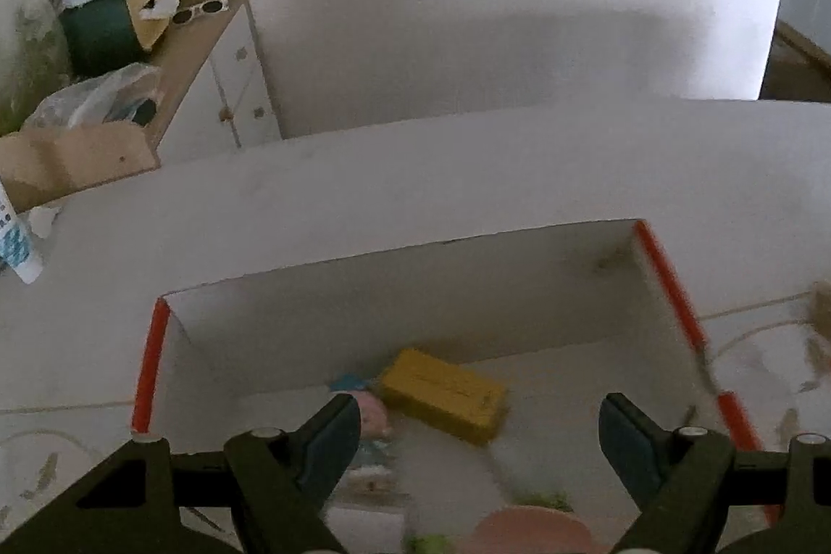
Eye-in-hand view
How long is it, the yellow box (inches)? Digits only.
3.0
dist the wooden cabinet at [211, 82] to the pink shell-shaped case at [530, 531] (inches)? Digits only.
31.1
